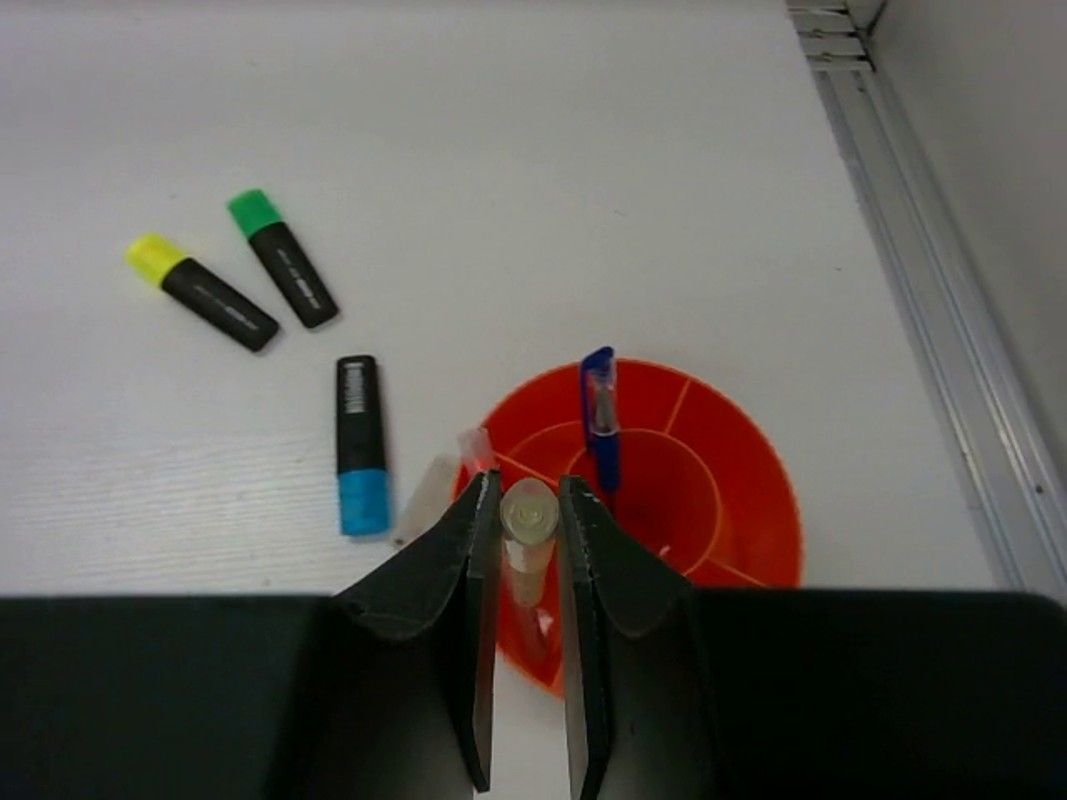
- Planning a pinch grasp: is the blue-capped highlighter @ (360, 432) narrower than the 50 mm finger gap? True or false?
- true
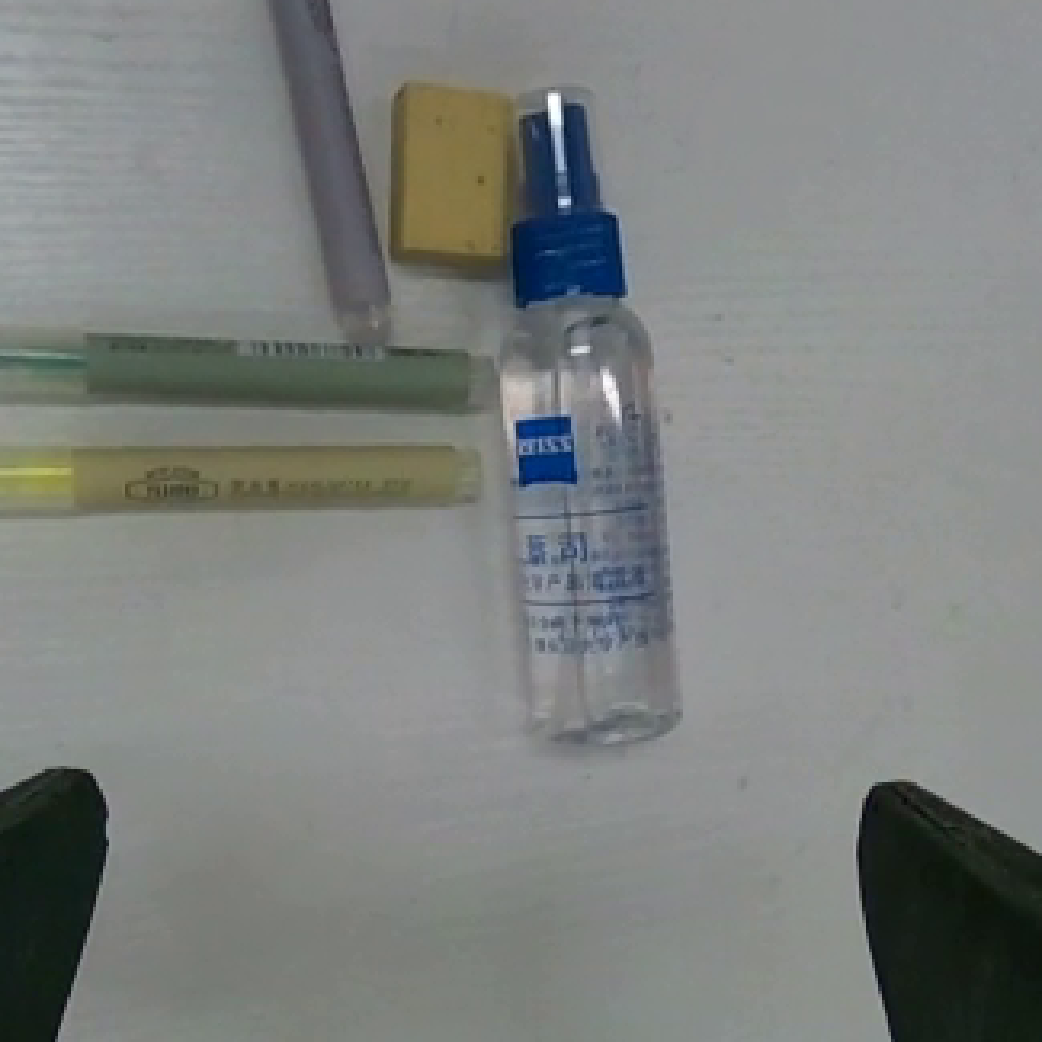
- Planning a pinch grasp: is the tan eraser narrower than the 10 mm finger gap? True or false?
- false
